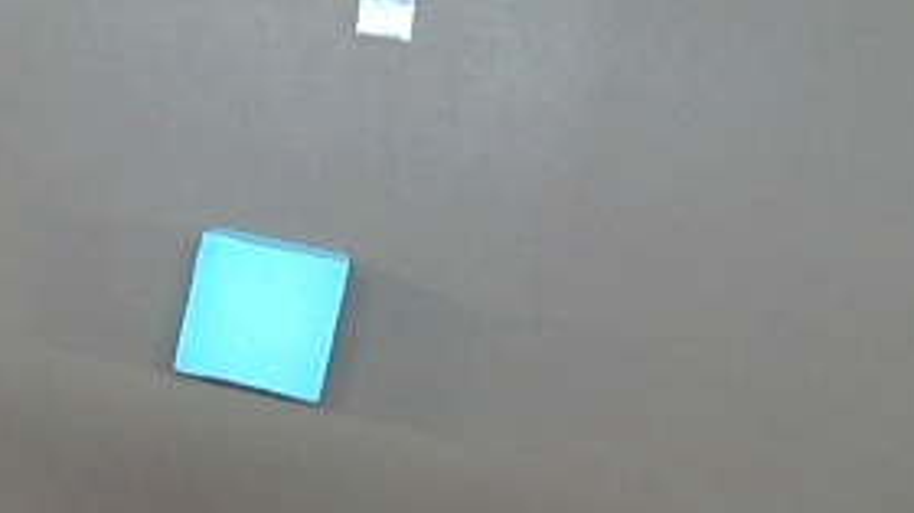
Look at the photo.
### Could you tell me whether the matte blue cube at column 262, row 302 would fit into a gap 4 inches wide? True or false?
true

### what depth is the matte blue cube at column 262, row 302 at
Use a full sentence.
The distance between the camera and the matte blue cube at column 262, row 302 comes out to 20.6 inches.

